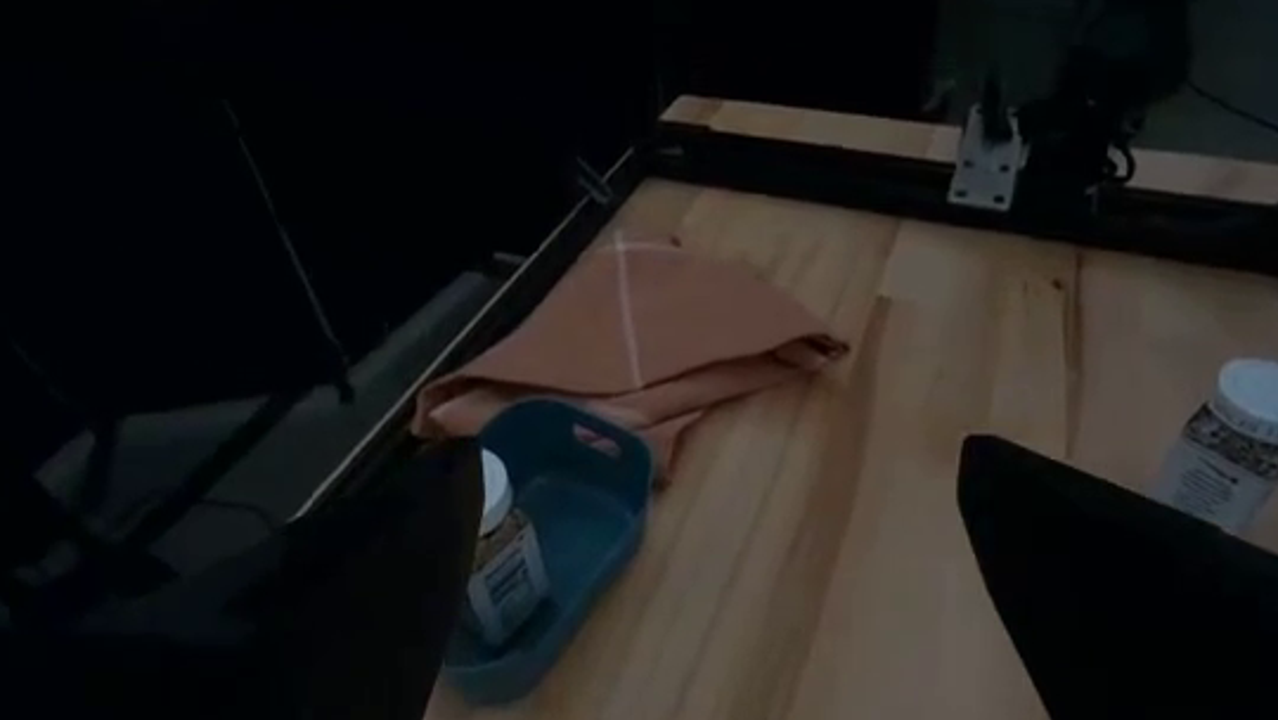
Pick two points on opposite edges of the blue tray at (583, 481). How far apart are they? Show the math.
True size: about 15.2 cm
Edges: (529, 689), (574, 408)
Apparent size = sqrt((574 - 529)^2 + (689 - 408)^2) = 285 px
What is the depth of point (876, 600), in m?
0.406
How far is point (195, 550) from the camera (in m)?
1.502
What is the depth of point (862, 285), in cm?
61.2
